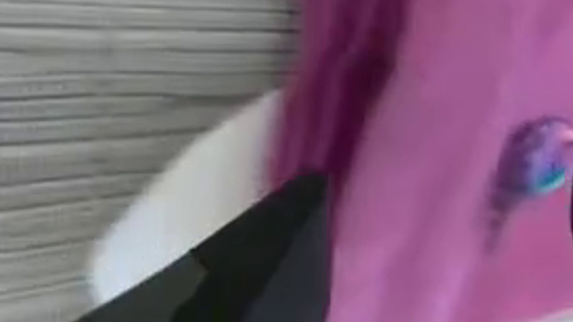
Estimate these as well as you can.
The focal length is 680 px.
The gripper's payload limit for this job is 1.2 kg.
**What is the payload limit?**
The payload limit is 1.2 kg.

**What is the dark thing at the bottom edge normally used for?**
Gripping and holding objects

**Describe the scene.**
A blurry close-up shows a bright pink, cloth-like material on the right, with a small shiny blue and purple item on it. To the left is a grey surface with streaky lines, and a white rounded shape lies partly under the pink material. A dark gripper part reaches in from the bottom.

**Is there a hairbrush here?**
No, there isn't.

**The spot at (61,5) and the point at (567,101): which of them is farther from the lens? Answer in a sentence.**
The point at (567,101) lies farther out.

